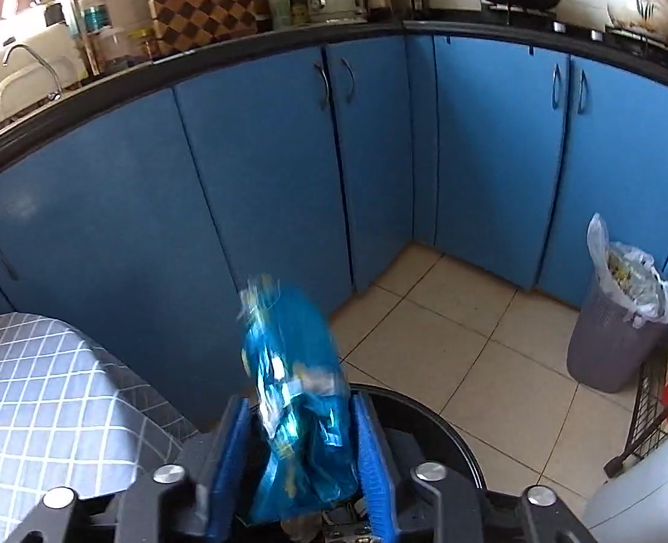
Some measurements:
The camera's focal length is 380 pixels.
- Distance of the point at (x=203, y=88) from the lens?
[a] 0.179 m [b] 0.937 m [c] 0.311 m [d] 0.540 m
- d
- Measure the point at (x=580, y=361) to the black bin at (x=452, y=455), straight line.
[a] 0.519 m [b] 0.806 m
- b
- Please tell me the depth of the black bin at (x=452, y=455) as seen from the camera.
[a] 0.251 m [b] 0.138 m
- a
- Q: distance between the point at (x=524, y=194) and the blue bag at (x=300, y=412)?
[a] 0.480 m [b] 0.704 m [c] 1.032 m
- c
